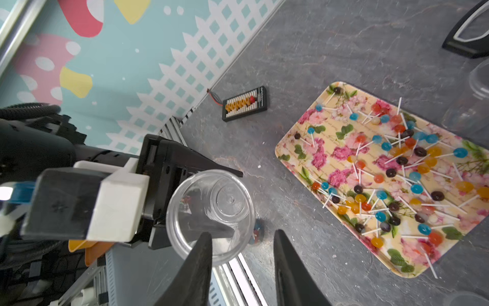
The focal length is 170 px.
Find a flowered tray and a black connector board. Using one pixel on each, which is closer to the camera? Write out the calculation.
Flowered tray: pixel (320, 163), depth ≈ 36.5 cm
Black connector board: pixel (248, 103), depth ≈ 49.4 cm
Comparison: 36.5 < 49.4
Answer: flowered tray
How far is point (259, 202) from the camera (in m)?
0.411
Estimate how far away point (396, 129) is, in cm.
31.3
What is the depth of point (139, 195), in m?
0.097
